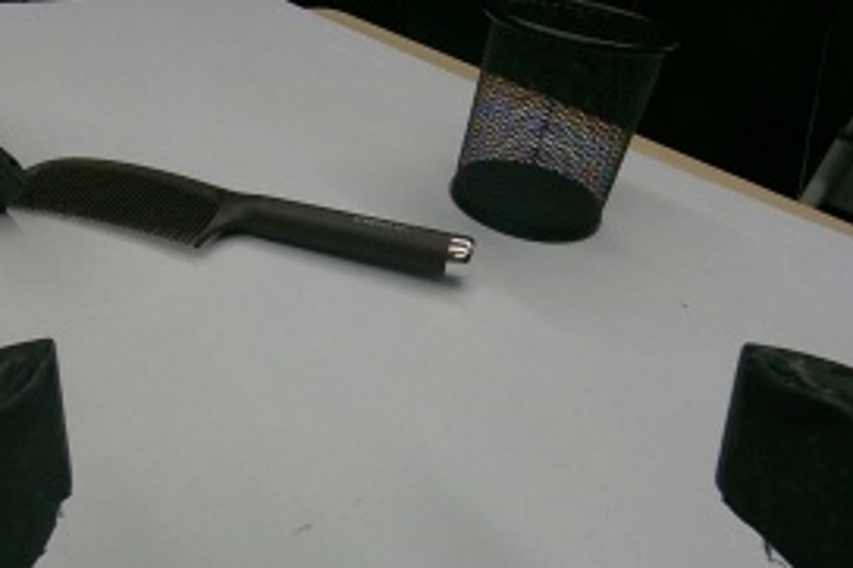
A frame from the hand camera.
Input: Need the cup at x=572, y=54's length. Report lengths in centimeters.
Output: Probably 12.4 cm.
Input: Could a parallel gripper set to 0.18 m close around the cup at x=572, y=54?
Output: yes
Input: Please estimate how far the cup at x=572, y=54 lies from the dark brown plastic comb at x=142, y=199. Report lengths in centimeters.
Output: I get 20.0 cm.
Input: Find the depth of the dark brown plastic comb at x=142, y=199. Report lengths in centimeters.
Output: 31.4 cm from the camera.
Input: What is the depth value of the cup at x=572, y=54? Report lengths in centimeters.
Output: Roughly 28.9 cm from the viewpoint.
